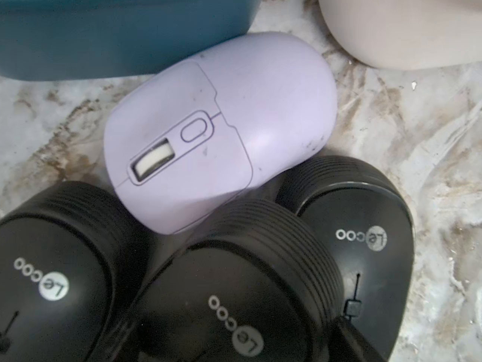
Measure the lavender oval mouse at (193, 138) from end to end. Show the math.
True size ≈ 10.2 cm
Edges: (113, 186), (325, 61)
Size in the image = √((325 − 113)² + (186 − 61)²) = 246 px
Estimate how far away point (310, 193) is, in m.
0.104
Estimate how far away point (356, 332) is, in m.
0.085
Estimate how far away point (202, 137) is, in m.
0.090
